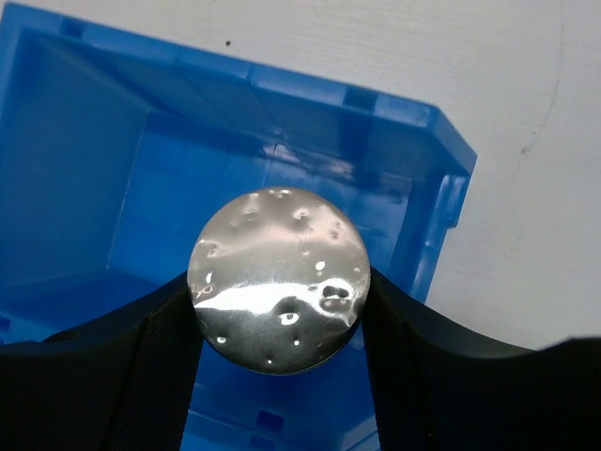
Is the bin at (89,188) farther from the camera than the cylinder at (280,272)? Yes
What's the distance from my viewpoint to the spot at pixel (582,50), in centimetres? Around 24.2 centimetres.
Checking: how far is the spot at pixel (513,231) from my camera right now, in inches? Maybe 9.8 inches.
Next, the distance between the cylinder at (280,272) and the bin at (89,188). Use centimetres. Looks like 17.6 centimetres.
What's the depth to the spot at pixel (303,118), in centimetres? It's about 18.4 centimetres away.
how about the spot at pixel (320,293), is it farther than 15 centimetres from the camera No
